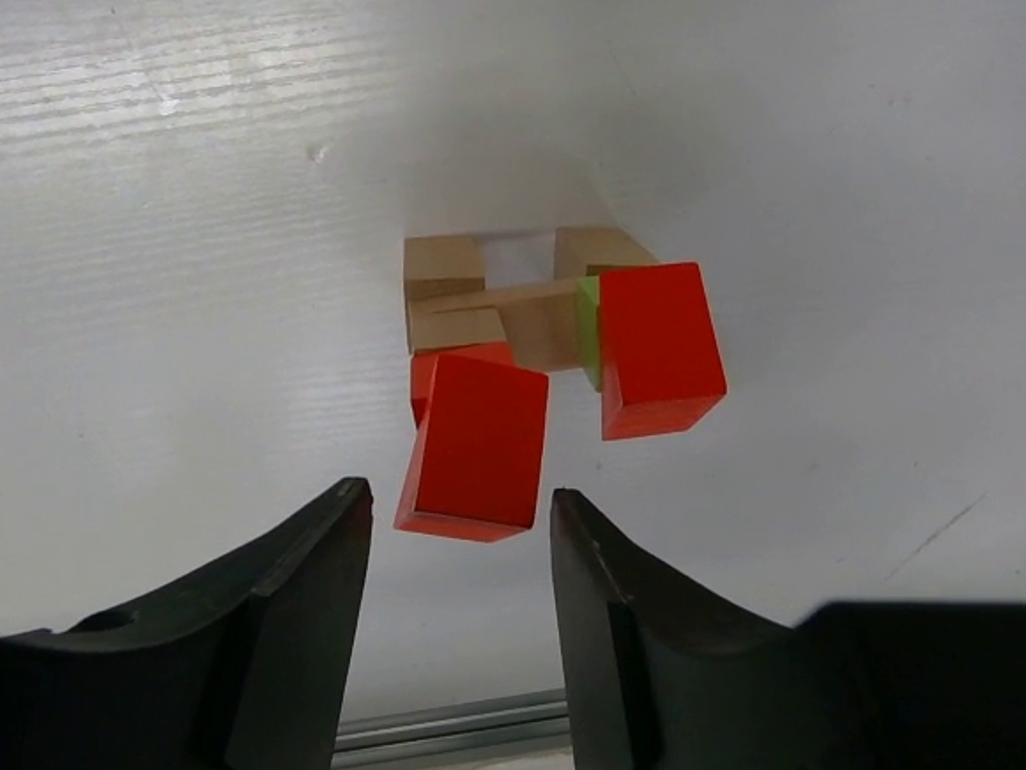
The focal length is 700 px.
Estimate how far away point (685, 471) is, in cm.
30.8
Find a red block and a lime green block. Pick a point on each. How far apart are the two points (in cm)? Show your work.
Red block: pixel (660, 347), depth ≈ 16.5 cm
Lime green block: pixel (589, 333), depth ≈ 18.6 cm
Difference in the image plane ≈ 1.5 cm
Depth difference = 18.6 − 16.5 = 2.1 cm
Total distance = √(difference in the image plane² + depth difference²) = √(1.5² + 2.1²) = 2.6 cm
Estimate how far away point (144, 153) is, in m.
0.23
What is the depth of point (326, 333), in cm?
26.2
